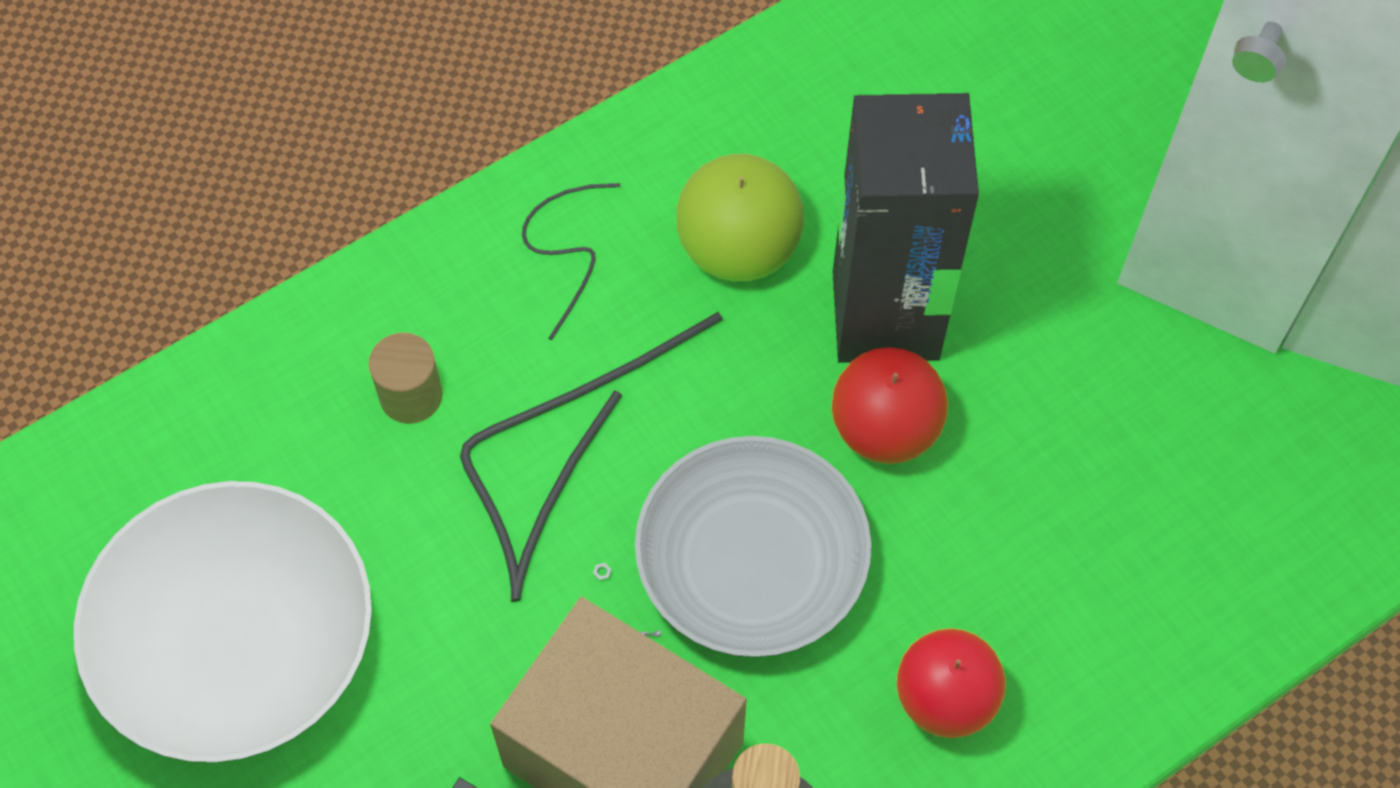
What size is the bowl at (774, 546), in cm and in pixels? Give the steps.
True size ≈ 14.4 cm
Endpoints: (635, 546), (870, 546)
Size in the image = 870 - 635 = 235 px
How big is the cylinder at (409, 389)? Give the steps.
True size ≈ 5.9 cm
Endpoints: (392, 334), (420, 421)
Size in the image = sqrt((420 - 392)^2 + (421 - 334)^2) = 91 px
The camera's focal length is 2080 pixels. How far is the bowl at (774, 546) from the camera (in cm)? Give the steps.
Distance from the camera = focal length * true size / size in the image = 2080 * 14.4 / 235 = 127.5 cm
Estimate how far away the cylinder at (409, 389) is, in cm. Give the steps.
Distance from the camera = focal length * true size / size in the image = 2080 * 5.9 / 91 = 134.9 cm
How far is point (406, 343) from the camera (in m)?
1.305
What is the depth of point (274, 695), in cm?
125.2
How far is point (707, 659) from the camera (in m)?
1.267
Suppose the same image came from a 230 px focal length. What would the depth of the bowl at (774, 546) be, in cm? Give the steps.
Distance from the camera = focal length * true size / size in the image = 230 * 14.4 / 235 = 14.1 cm
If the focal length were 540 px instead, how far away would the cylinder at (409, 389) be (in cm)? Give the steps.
Distance from the camera = focal length * true size / size in the image = 540 * 5.9 / 91 = 35.0 cm
